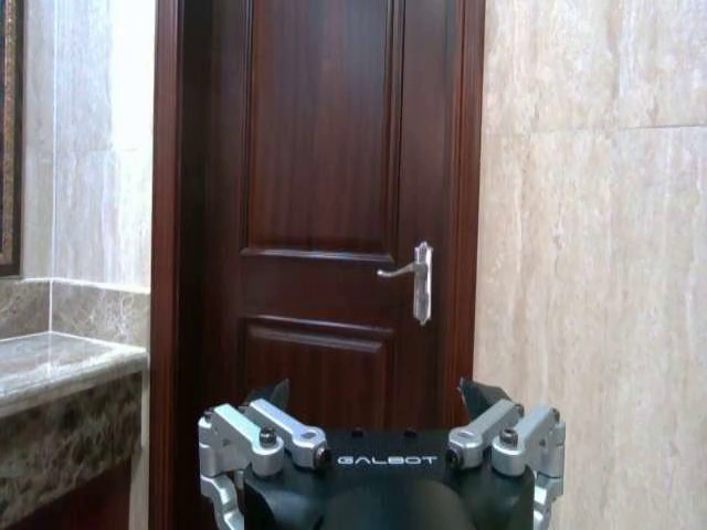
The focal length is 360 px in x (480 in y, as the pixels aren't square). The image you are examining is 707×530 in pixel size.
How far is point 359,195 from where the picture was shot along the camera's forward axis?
90.9cm

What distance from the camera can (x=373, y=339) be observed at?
0.902 meters

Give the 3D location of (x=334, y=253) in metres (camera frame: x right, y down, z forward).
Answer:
(-0.059, -0.032, 0.928)

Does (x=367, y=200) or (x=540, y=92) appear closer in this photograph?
(x=540, y=92)

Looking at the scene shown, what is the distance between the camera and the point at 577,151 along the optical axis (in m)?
0.692

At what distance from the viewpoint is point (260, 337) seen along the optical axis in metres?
0.987

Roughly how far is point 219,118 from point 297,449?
3.385ft

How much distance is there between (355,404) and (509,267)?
0.450m

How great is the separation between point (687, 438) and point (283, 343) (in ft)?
2.805

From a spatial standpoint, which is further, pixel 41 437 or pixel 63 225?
pixel 63 225

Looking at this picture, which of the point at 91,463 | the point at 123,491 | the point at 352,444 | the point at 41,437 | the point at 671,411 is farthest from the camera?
the point at 123,491

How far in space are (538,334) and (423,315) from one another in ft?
0.821

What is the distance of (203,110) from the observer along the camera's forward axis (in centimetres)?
100.4

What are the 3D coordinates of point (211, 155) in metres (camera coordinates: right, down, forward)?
(-0.414, -0.245, 1.023)

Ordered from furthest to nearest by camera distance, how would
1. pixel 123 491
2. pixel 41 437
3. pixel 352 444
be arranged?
pixel 123 491 > pixel 41 437 > pixel 352 444

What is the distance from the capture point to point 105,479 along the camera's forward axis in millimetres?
939

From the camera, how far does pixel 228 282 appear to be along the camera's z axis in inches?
39.80

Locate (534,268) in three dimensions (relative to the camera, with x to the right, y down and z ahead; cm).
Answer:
(34.9, -0.1, 71.1)

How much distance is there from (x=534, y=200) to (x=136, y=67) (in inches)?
41.35

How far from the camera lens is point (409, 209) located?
872 millimetres

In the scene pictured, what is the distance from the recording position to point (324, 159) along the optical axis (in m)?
0.933

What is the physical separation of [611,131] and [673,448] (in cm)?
44.6

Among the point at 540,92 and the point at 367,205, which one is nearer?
the point at 540,92
